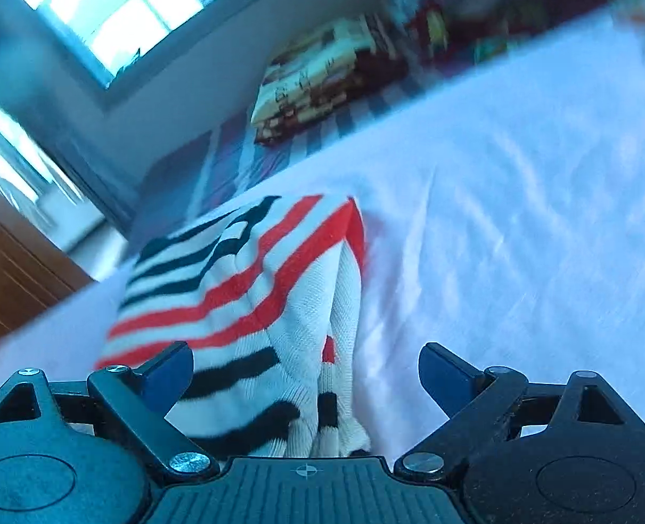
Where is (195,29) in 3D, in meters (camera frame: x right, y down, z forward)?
(-0.557, -1.031, 1.465)

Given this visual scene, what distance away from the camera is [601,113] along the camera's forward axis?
8.73 inches

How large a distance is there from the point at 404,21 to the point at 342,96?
378 millimetres

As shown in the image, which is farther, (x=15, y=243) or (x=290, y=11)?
(x=15, y=243)

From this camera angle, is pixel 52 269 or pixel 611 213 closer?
pixel 611 213

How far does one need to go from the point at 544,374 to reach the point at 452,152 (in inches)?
7.37

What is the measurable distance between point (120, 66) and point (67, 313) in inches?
66.96

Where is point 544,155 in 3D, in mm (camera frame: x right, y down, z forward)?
(151, -70, 230)

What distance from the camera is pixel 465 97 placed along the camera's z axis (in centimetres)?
32.1

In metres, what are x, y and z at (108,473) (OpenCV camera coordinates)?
(-0.032, 0.033, 0.047)

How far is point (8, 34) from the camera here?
3.963ft

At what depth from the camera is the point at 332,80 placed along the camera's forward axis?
101.9 centimetres

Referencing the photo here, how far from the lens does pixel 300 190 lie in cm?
35.8

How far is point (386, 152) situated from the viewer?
0.328 m

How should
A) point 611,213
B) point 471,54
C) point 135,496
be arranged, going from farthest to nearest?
1. point 471,54
2. point 611,213
3. point 135,496

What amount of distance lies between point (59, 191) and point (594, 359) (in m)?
4.193

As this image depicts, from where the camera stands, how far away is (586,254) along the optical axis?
0.172 metres

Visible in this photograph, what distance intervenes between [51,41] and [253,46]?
3.390ft

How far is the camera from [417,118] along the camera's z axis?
338mm

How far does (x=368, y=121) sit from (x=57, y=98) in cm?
160.8

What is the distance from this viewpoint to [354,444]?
0.171 metres

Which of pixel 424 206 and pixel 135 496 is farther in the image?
pixel 424 206

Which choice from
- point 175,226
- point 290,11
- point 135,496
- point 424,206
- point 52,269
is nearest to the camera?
point 135,496
